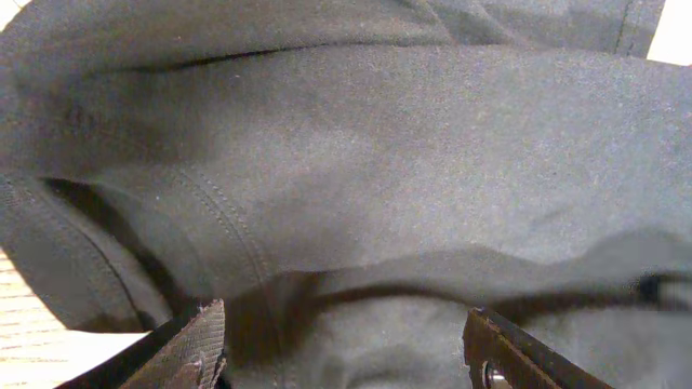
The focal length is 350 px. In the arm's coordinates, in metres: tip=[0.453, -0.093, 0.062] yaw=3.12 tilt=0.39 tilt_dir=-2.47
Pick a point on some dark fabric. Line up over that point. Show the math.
Dark fabric: pixel (361, 166)
Where the gripper would land: (299, 237)
Error right in the image ≈ 0.029 m
Error up in the image ≈ 0.033 m
Image right, in the arm's axes = (cos(yaw), sin(yaw)) = (cos(3.12), sin(3.12)) = (-1.000, 0.022)
Image up, in the arm's axes = (-sin(yaw), cos(yaw)) = (-0.022, -1.000)
Move = error right · image right + error up · image up = 0.029 · (-1.000, 0.022) + 0.033 · (-0.022, -1.000) = (-0.030, -0.032) m
Target = tip + move = (0.453, -0.093) + (-0.030, -0.032) = (0.423, -0.125) m
Length of the move = √((-0.030)² + (-0.032)²) = 0.044 m
Lined up before moving (within 0.02 m)? 0.044 ≥ 0.02, so no
